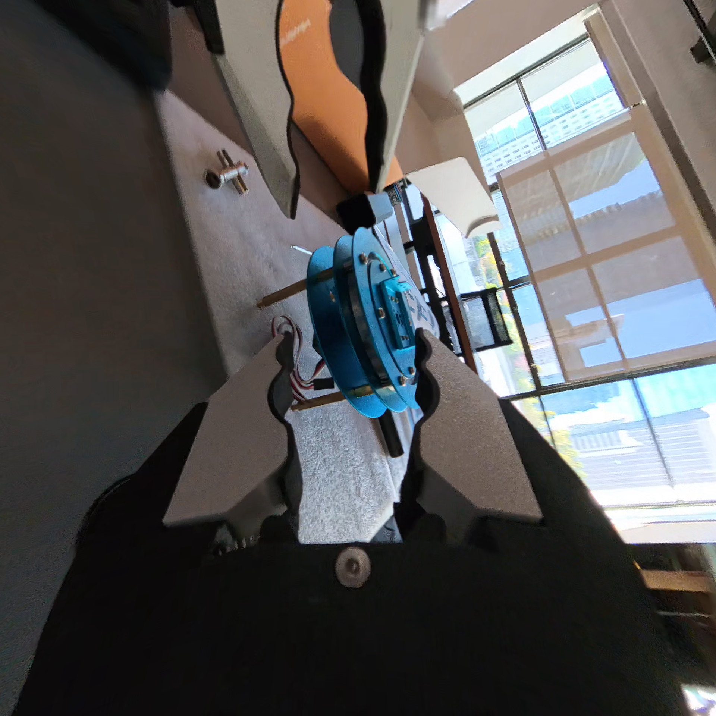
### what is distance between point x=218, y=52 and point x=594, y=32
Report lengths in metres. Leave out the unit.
5.029

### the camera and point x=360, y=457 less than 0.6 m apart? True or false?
True

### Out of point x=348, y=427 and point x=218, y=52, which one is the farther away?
point x=348, y=427

